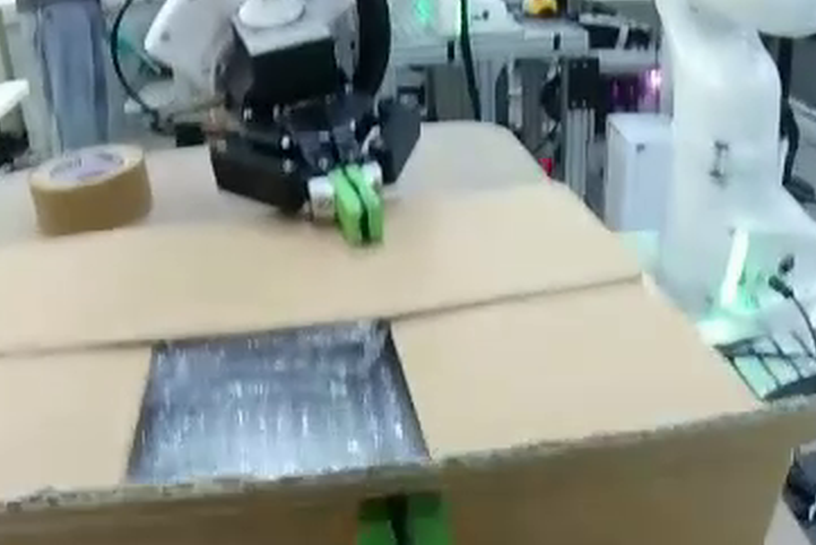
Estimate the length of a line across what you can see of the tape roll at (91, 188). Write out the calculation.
Actual size ≈ 11.0 cm
Opposite edges: (34, 203), (148, 177)
Size in the image = √((148 - 34)² + (203 - 177)²) = 117 px
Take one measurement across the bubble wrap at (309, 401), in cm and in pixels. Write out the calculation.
Actual size ≈ 9.9 cm
Opposite edges: (141, 420), (404, 391)
Size in the image = √((404 - 141)² + (420 - 391)²) = 265 px
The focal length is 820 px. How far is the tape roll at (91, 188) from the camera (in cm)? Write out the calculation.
Depth = focal length × actual size / size in the image = 820 × 11.0 / 117 = 77.1 cm
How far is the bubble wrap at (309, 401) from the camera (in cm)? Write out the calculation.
Depth = focal length × actual size / size in the image = 820 × 9.9 / 265 = 30.6 cm
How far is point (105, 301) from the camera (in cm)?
38.0
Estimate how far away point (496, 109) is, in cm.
246.1
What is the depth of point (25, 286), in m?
0.405
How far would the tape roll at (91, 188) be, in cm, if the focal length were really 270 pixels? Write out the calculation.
Depth = focal length × actual size / size in the image = 270 × 11.0 / 117 = 25.4 cm
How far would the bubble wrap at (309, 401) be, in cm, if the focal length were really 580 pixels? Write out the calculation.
Depth = focal length × actual size / size in the image = 580 × 9.9 / 265 = 21.7 cm
